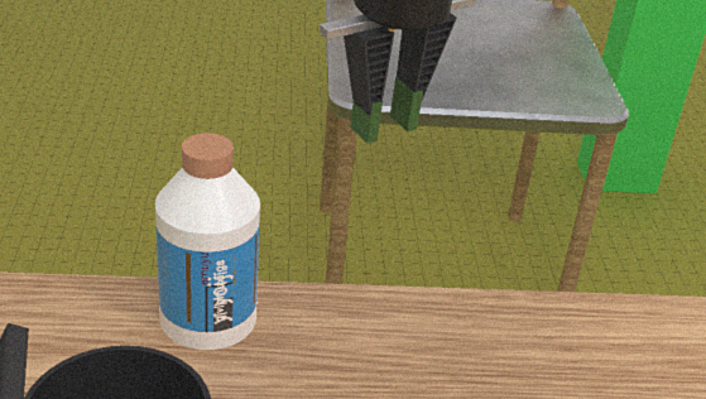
Prompt: Say the depth of point (233,288).
Response: 2.0 feet

Prompt: How much more distant from the viewpoint is point (690,155) than the bottle near (207,248)?
Response: 5.6 feet

Prompt: From the bottle near (207,248), how far is point (544,181)?
Response: 5.4 feet

Prompt: i need the depth for point (563,169)
Response: 7.2 feet

